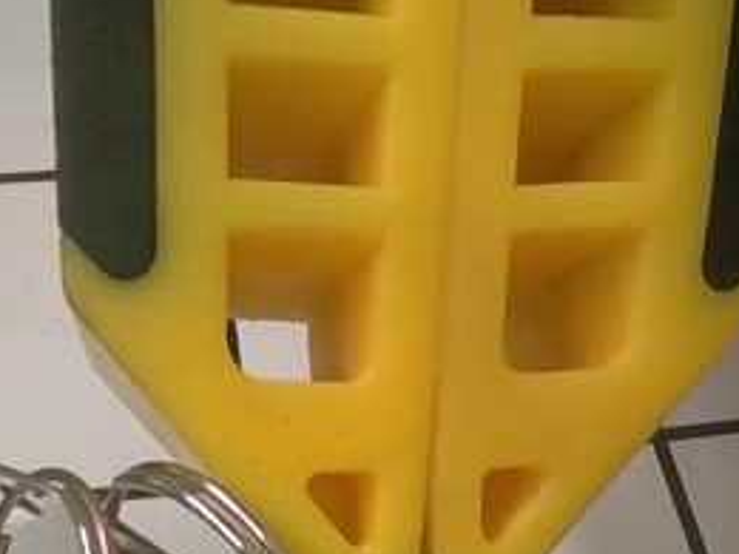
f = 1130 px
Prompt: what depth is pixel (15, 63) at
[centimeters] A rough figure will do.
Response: Roughly 34cm

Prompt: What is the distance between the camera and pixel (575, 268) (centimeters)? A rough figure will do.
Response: Roughly 9cm

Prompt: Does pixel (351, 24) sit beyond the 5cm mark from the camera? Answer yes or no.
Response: Yes

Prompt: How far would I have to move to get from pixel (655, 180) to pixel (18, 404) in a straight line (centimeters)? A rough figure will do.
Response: Roughly 21cm

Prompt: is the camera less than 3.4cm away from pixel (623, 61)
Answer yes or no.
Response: No

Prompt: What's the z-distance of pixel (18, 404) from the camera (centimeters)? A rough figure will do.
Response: Roughly 26cm

